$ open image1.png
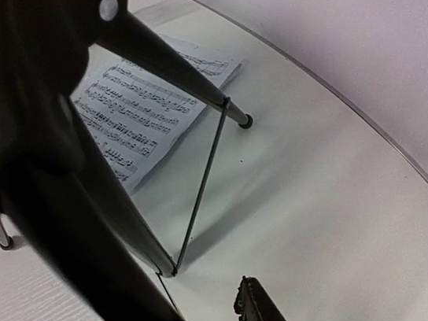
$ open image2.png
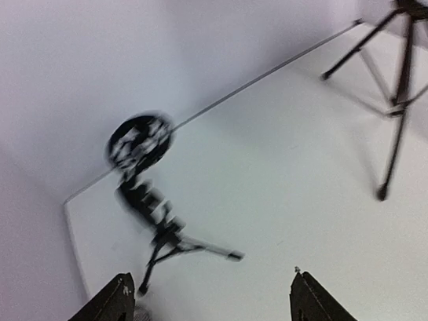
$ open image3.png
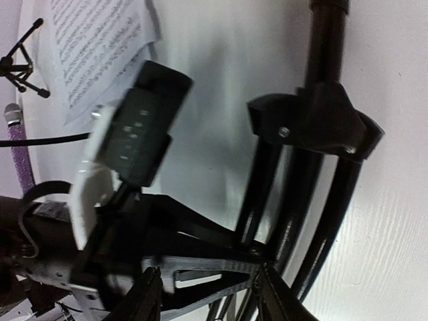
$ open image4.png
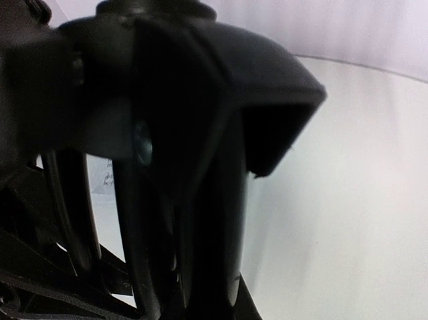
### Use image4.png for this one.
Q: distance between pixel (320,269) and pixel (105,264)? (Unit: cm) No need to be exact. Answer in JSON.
{"estimate_cm": 27}

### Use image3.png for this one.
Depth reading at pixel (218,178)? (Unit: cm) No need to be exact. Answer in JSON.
{"estimate_cm": 19}

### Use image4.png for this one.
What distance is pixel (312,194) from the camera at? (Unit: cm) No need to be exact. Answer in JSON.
{"estimate_cm": 31}

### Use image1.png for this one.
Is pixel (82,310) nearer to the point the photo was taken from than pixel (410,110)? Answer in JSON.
{"estimate": true}

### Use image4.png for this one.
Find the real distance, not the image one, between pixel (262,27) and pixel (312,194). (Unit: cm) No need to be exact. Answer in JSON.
{"estimate_cm": 38}

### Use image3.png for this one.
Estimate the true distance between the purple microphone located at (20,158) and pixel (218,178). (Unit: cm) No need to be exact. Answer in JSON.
{"estimate_cm": 52}

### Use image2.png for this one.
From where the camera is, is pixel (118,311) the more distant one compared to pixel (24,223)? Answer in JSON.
{"estimate": false}

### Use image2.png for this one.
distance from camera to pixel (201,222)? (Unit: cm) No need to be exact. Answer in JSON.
{"estimate_cm": 46}

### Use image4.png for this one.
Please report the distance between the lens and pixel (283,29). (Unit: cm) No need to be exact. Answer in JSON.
{"estimate_cm": 44}

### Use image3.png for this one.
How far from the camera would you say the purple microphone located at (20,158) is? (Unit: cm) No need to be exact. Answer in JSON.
{"estimate_cm": 42}

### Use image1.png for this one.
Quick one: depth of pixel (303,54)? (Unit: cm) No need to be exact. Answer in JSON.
{"estimate_cm": 43}

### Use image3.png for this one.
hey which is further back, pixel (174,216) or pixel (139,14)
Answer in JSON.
{"estimate": "pixel (139,14)"}

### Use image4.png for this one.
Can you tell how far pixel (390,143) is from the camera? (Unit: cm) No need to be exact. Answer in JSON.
{"estimate_cm": 31}

